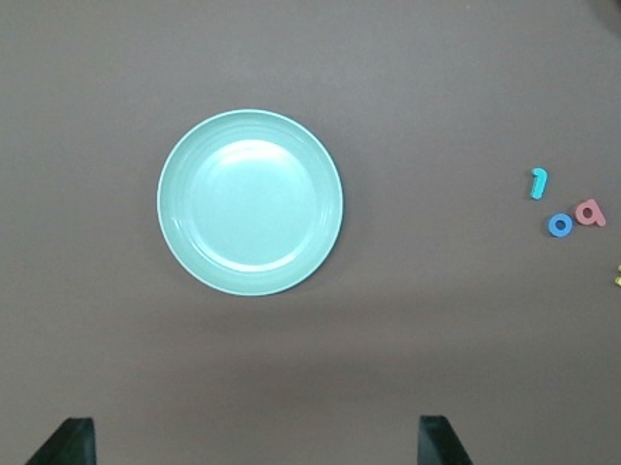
The range from the camera to the spot at (391, 444) is 0.629 m.
From the spot at (316, 413) to the spot at (548, 214) it is 0.338 m.
The depth of the spot at (548, 214) is 0.598 m.
From where the picture was taken, the spot at (316, 413) is about 0.627 m away.
The distance from the camera to the spot at (579, 322) comes out to 0.610 m.
